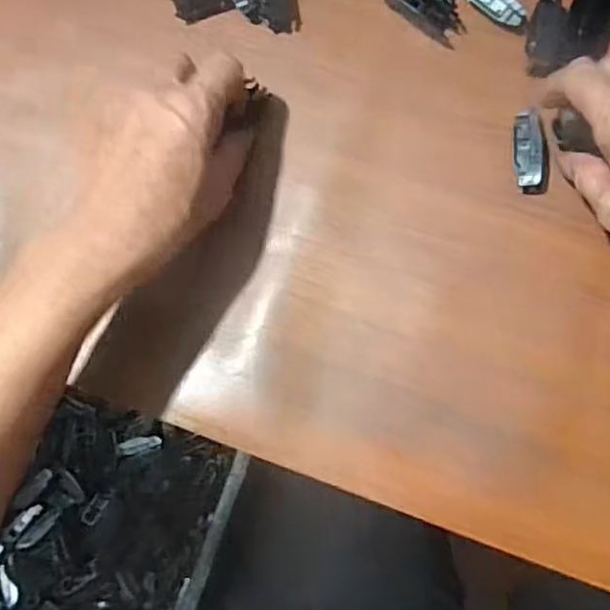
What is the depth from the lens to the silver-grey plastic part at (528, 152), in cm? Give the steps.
Opposite edges: (530, 110), (529, 194)
True span across the line of sight: about 5.0 cm
Apparent span = sqrt((530 - 529)^2 + (194 - 110)^2) = 84 px
Focal length: about 640 px
Depth = focal length * true span / apparent span = 640 * 5.0 / 84 = 38.1 cm
